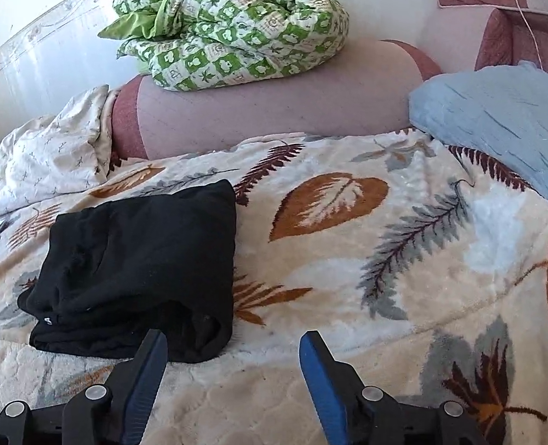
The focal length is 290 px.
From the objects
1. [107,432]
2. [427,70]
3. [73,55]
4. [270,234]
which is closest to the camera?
[107,432]

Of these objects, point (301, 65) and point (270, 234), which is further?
point (301, 65)

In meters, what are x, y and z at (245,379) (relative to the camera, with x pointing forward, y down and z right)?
(0.150, 0.090, -0.015)

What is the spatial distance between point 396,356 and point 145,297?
0.521 feet

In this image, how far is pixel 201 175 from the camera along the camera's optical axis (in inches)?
17.39

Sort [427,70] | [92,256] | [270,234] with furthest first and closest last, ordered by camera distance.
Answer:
[427,70] > [270,234] > [92,256]

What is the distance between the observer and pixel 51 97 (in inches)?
29.71

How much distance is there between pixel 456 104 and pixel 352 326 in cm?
41.3

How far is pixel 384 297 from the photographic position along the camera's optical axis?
0.201 m

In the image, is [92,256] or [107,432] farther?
[92,256]

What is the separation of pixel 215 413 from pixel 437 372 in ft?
0.446

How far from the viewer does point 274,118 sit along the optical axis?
559mm

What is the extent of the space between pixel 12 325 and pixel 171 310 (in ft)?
0.654

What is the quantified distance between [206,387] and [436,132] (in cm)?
51.7

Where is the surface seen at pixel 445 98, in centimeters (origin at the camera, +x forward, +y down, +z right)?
(40.8, -22.0, 30.1)

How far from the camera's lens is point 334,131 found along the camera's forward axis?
1.862 ft

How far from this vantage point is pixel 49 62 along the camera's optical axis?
684 mm

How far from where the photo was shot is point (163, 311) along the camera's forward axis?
173mm

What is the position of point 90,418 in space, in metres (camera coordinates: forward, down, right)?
(0.050, 0.049, -0.046)

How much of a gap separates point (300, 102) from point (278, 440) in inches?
21.83

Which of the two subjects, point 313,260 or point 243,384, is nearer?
point 243,384

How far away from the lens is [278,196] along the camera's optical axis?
0.344 m

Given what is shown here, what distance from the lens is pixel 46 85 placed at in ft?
2.390
